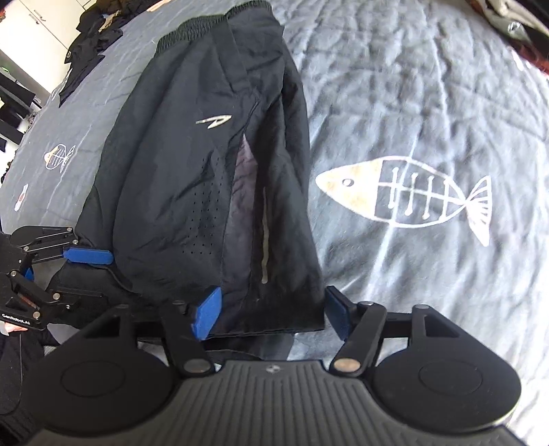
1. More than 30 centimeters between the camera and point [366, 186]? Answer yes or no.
no
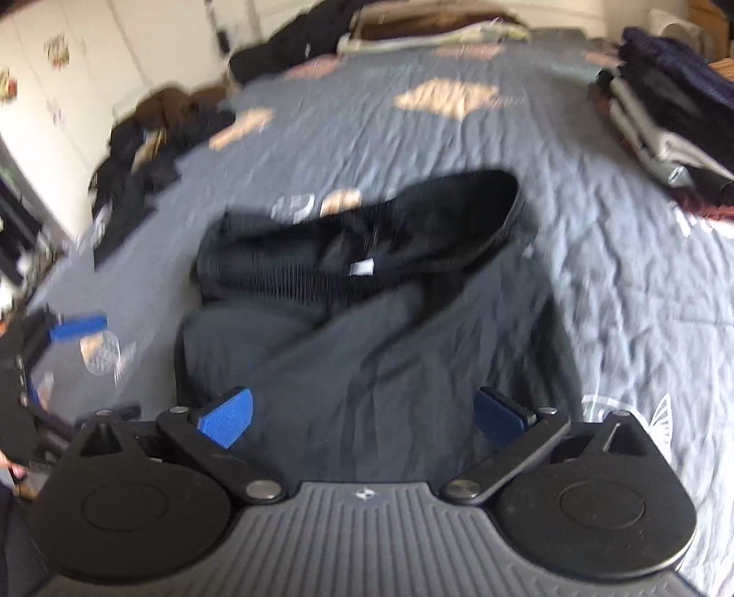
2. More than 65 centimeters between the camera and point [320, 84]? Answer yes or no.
yes
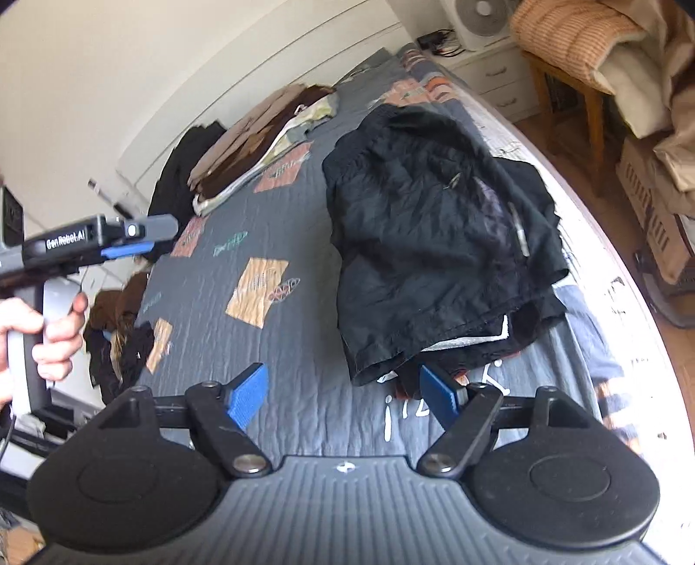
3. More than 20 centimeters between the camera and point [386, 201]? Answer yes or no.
yes
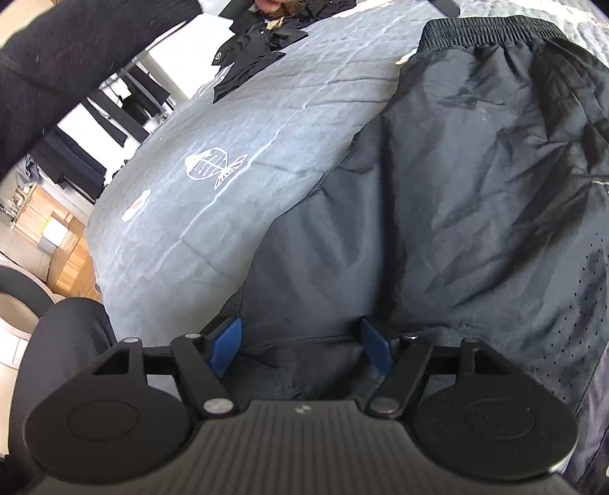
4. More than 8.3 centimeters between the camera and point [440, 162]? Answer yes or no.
yes
